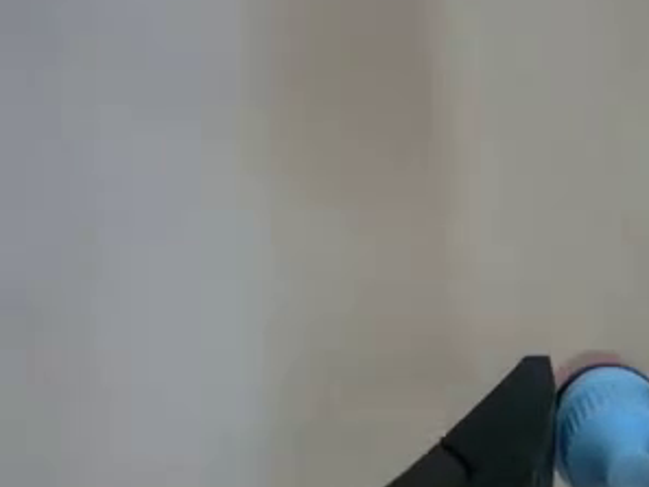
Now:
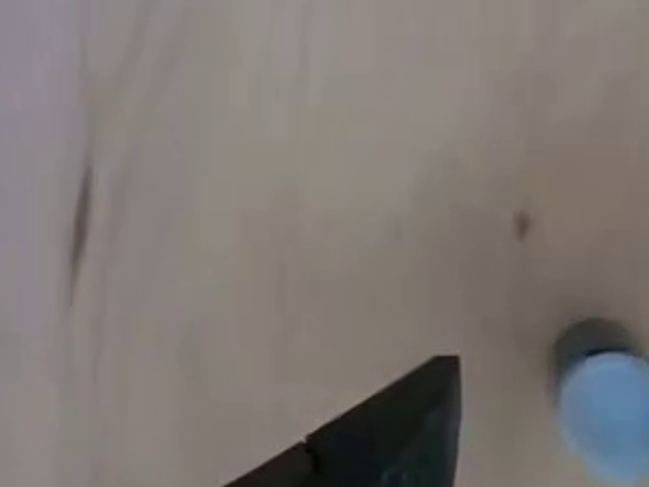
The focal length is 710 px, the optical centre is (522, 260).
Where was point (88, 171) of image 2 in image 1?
out of view
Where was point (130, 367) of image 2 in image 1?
out of view
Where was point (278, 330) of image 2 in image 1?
out of view
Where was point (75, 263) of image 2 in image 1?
out of view
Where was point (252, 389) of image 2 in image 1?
out of view
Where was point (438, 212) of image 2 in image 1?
out of view
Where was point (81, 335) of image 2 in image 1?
out of view
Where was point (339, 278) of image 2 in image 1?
out of view
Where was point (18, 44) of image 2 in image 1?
out of view
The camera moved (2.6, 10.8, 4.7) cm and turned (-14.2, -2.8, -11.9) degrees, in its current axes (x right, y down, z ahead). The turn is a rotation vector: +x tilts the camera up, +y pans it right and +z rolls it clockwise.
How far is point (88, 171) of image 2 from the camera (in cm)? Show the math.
Same point in image 1: out of view, so can't triangulate
Estimated depth ≈ 13.9 cm
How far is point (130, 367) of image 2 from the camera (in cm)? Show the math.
Same point in image 1: out of view, so can't triangulate
Estimated depth ≈ 14.5 cm
